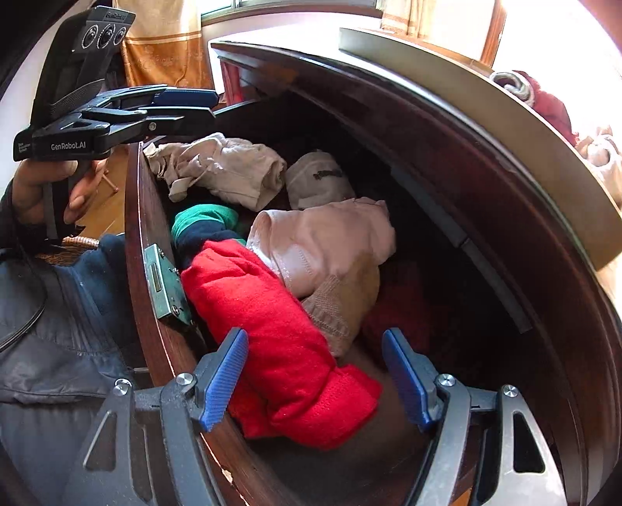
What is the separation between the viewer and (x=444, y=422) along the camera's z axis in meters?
0.048

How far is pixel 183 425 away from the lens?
0.151 feet

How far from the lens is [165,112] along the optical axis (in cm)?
11.0

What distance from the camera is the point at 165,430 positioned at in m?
0.043

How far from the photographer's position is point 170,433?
0.139ft

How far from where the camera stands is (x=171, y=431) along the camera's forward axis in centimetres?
4.3
